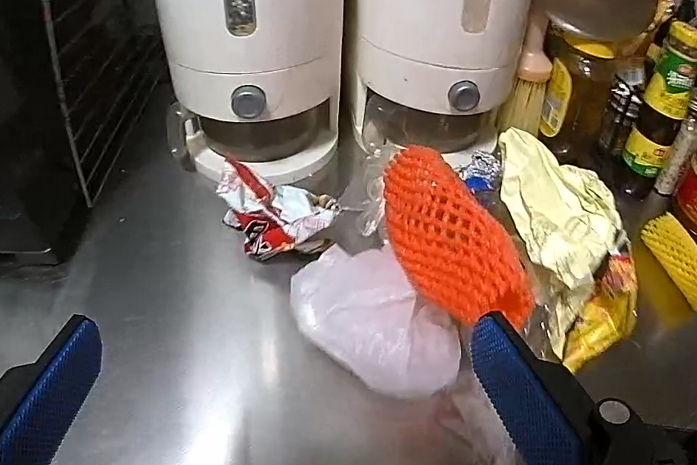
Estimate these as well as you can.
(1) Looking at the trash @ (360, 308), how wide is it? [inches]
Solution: Looks like 2.0 in.
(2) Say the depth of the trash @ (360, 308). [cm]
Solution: Maybe 21.6 cm.
